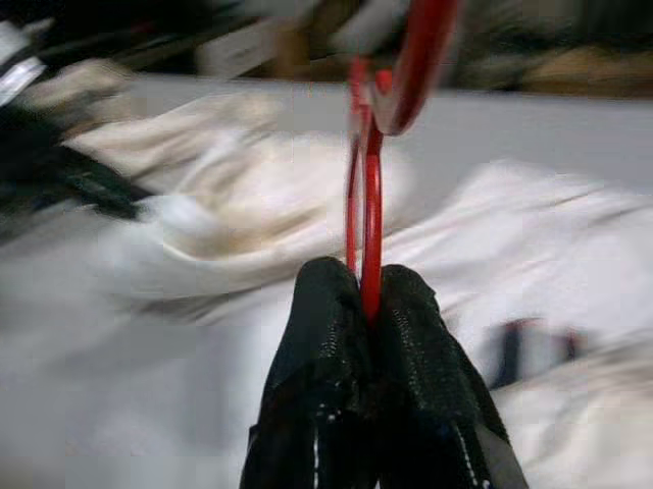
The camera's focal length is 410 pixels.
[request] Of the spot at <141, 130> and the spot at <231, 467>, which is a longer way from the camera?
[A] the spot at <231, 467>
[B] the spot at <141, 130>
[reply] B
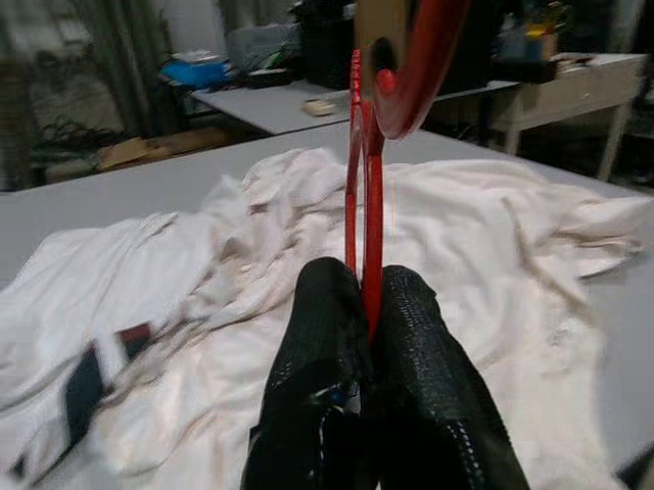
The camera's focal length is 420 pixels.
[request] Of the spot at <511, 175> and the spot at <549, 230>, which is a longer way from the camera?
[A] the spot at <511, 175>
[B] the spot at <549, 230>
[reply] A
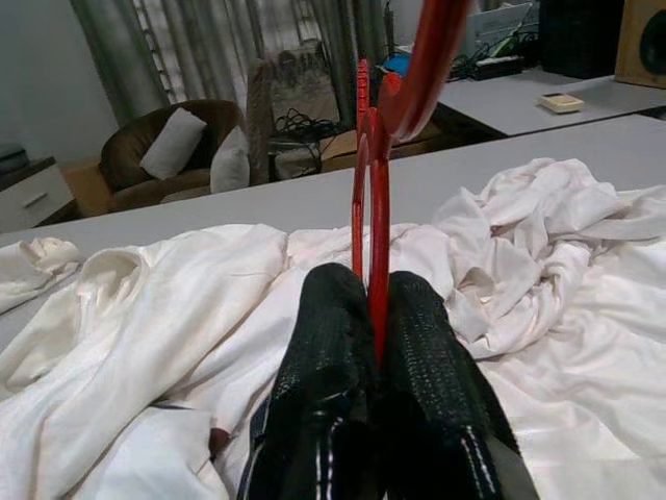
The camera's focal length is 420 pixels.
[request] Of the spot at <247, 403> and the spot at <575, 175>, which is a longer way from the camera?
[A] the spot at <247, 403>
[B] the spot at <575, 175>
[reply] B
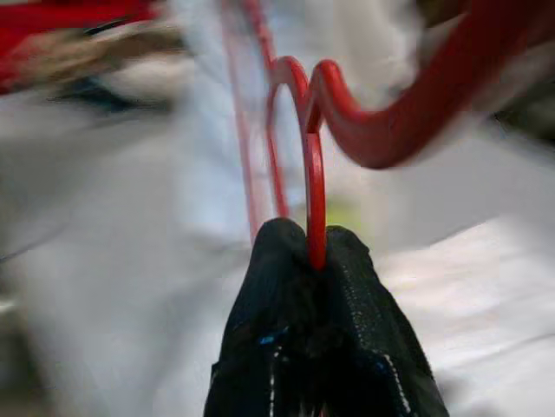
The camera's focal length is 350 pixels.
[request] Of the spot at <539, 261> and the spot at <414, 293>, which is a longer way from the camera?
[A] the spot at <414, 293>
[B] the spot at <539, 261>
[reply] B
